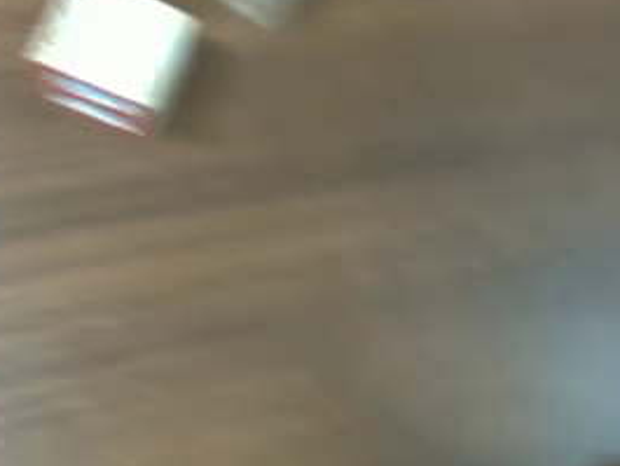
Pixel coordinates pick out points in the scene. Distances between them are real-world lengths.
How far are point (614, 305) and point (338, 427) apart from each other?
10.7cm

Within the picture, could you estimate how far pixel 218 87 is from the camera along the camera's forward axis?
0.801 ft

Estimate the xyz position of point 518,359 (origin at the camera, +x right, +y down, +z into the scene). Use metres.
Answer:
(0.069, 0.042, 0.250)

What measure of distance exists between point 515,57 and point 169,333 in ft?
0.508

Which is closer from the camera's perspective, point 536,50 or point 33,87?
point 33,87

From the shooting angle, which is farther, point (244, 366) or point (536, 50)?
point (536, 50)

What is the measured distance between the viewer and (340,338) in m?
0.237

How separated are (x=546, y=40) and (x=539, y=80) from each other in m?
0.016

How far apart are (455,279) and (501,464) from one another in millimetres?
61

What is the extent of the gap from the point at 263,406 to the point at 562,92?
154 millimetres

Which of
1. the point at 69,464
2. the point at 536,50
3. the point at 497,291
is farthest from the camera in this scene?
the point at 536,50

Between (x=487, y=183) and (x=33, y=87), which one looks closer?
(x=33, y=87)

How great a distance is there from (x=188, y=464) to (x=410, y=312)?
84mm

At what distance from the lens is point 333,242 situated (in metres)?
0.243

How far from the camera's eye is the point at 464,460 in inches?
9.39

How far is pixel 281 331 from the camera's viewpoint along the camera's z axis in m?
0.233

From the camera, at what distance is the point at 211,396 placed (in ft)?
0.736

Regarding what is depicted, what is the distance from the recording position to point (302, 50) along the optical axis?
25.4 cm

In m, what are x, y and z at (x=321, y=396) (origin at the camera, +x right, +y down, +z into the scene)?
(0.004, 0.051, 0.232)

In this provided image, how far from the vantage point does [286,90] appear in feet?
0.818

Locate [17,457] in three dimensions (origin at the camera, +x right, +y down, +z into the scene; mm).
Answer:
(-81, 63, 208)

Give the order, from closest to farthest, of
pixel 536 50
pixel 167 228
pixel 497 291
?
pixel 167 228 < pixel 497 291 < pixel 536 50

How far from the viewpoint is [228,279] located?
0.232 metres
